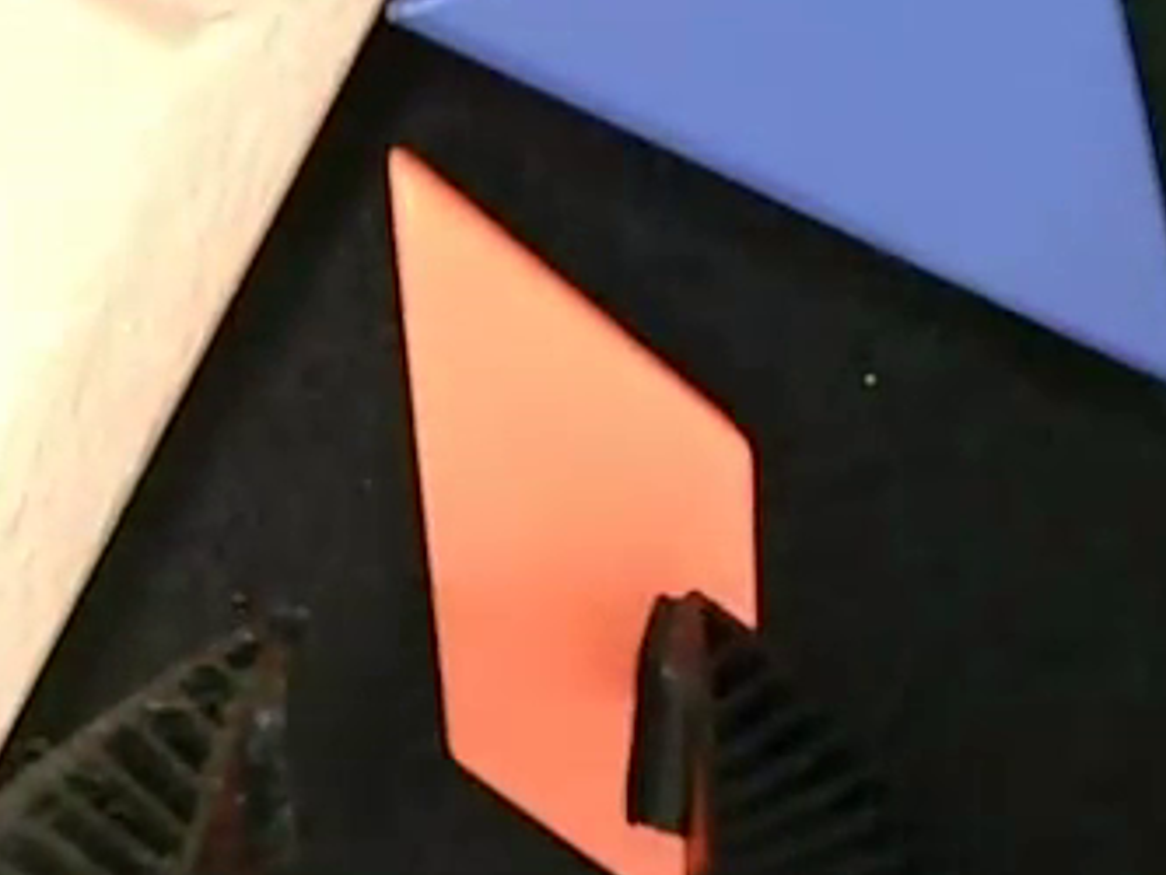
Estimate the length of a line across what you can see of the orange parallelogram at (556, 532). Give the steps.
Physical size ~ 2.6 cm
Edges: (427, 546), (755, 513)
Size in pixels = sqrt((755 - 427)**2 + (546 - 513)**2) = 330 px
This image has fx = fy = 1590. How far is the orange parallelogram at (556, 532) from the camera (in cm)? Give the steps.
Distance = focal length * physical size / size in pixels = 1590 * 2.6 / 330 = 12.5 cm
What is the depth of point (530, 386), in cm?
12.3
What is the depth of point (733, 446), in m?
0.12
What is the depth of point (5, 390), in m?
0.13
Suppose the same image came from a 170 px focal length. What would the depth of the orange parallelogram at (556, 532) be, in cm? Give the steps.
Distance = focal length * physical size / size in pixels = 170 * 2.6 / 330 = 1.3 cm
